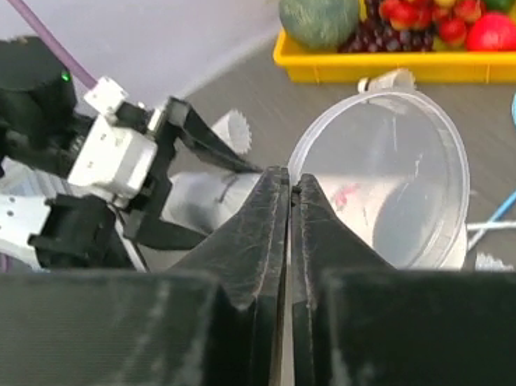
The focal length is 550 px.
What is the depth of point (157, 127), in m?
0.414
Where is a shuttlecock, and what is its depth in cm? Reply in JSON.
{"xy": [232, 129], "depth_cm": 78.9}
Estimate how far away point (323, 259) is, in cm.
8.5
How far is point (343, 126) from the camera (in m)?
0.186
